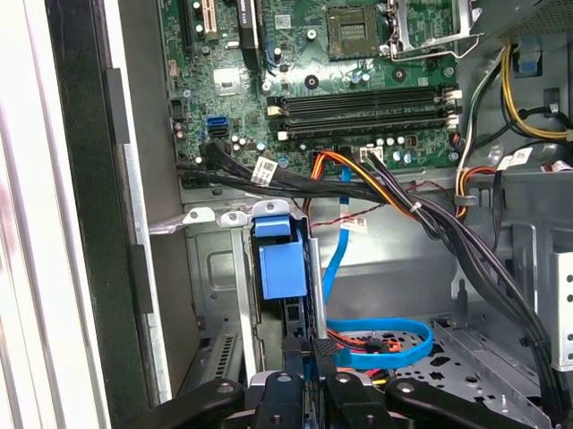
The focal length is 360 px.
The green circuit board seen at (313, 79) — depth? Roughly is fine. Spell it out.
Twelve inches.
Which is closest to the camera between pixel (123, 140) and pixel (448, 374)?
Pixel (123, 140).
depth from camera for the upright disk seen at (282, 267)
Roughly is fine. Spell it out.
Seven inches.
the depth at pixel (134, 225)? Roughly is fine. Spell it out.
Six inches.
